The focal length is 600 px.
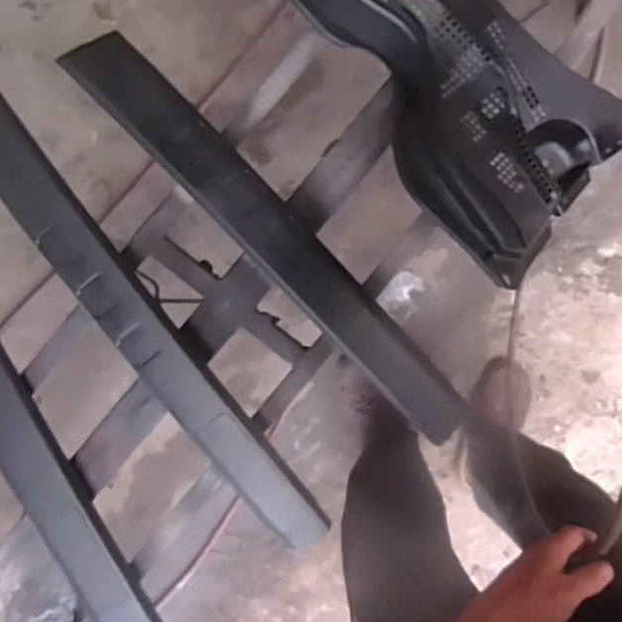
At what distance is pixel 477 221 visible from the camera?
686 millimetres

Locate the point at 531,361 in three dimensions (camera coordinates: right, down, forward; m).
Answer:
(0.460, 0.104, 1.234)

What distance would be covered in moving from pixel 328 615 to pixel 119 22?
48.66 inches

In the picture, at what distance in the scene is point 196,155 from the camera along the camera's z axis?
0.65m

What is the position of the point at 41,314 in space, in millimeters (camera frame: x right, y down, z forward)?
(-524, 5, 1204)

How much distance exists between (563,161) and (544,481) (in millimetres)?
413

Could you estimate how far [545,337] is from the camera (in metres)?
1.23

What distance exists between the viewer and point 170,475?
48.90 inches

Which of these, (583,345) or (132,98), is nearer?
(132,98)

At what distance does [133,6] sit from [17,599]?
1165 millimetres

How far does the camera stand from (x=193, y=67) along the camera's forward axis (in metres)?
1.14

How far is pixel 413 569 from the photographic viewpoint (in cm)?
78.0

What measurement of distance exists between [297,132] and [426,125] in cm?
53.8

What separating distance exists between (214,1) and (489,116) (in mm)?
697

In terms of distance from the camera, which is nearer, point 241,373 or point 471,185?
point 471,185

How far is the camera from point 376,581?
75.6 cm

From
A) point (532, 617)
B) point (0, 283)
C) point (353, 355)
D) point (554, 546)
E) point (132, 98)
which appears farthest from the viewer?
point (0, 283)

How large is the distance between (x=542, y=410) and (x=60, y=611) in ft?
3.42

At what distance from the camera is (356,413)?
125.1 cm

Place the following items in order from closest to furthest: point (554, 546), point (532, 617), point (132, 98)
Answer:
point (532, 617) < point (554, 546) < point (132, 98)

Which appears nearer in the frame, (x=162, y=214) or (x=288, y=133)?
(x=162, y=214)

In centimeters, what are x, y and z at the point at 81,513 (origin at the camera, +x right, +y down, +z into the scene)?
(-25.5, 22.5, 70.0)

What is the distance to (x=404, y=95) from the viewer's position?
2.152 feet
